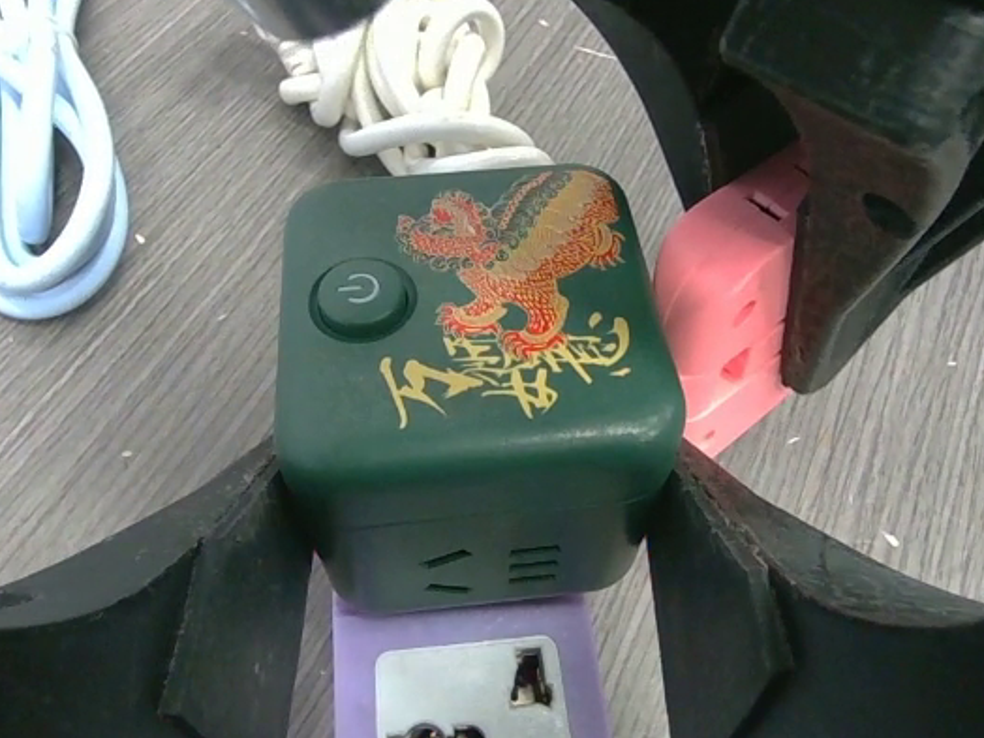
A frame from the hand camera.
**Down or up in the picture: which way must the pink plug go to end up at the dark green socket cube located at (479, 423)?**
Down.

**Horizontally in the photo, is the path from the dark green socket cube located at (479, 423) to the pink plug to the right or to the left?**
Right.

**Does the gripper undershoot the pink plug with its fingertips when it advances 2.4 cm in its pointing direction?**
No.

